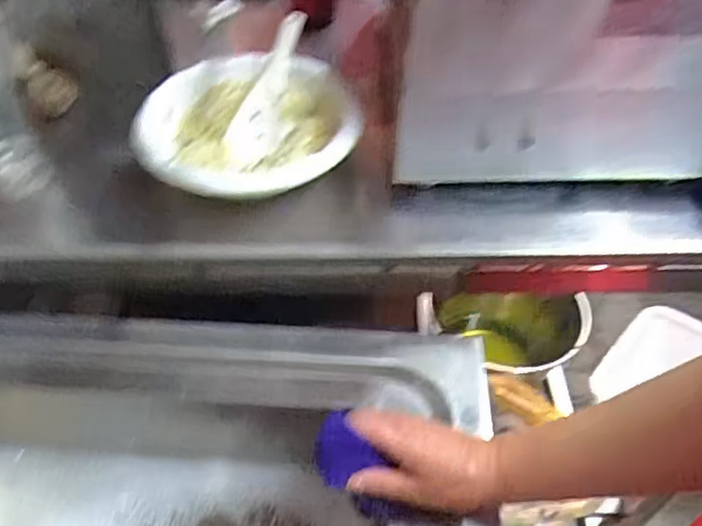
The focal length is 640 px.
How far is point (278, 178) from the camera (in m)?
0.680
